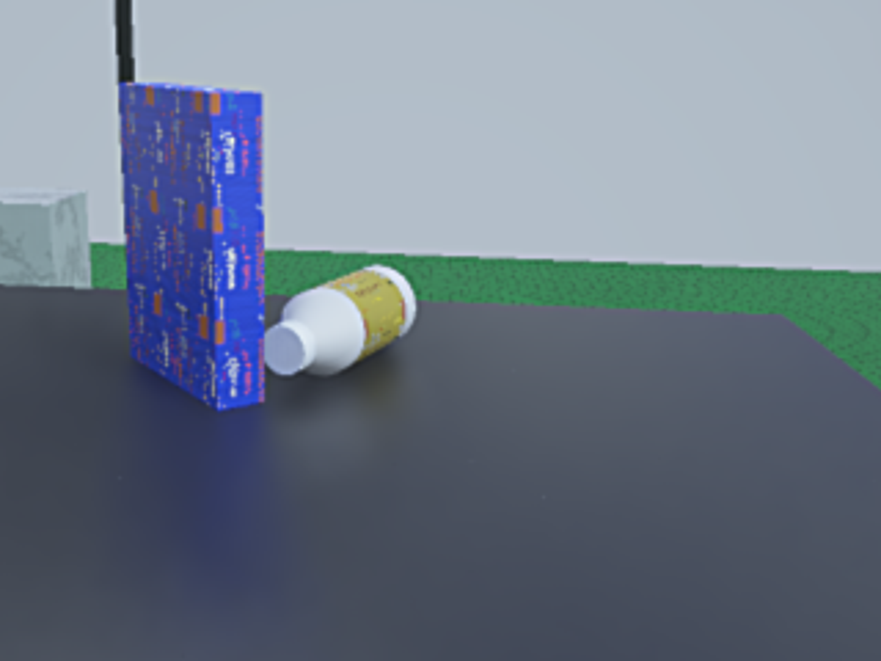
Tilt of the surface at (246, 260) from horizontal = 90 degrees
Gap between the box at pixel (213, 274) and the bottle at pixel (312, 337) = 0.010 m
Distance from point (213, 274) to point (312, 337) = 0.079 m
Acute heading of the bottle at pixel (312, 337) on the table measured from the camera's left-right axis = 68 degrees
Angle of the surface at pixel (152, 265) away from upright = 0 degrees
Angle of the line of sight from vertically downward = 75 degrees
